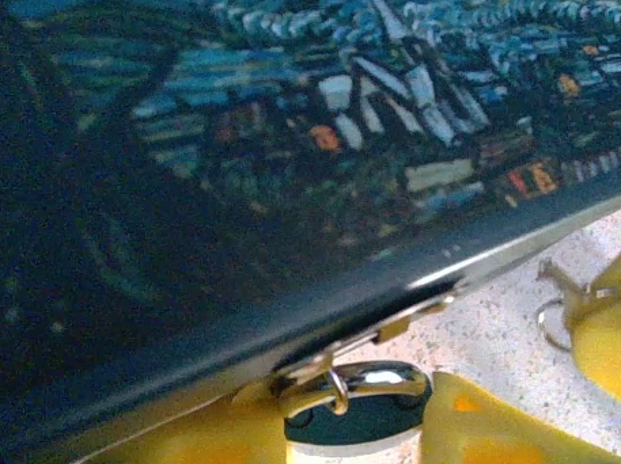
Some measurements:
Depth difference? the padlock seen at (356, 398) vs. the closed painted tin seen at (321, 95).
Answer: by 2.3 centimetres
Find the distance between pixel (521, 209) and the camera.
Answer: Maybe 5.7 centimetres.
Let me know the depth of pixel (287, 388).
Answer: Roughly 7.8 centimetres.
How far does the camera sit from pixel (492, 209)?
Answer: It's 5.6 centimetres away.
Depth to pixel (488, 120), please.
Answer: 6.0 centimetres from the camera.
Camera distance of pixel (101, 456)?
Answer: About 6.7 centimetres.
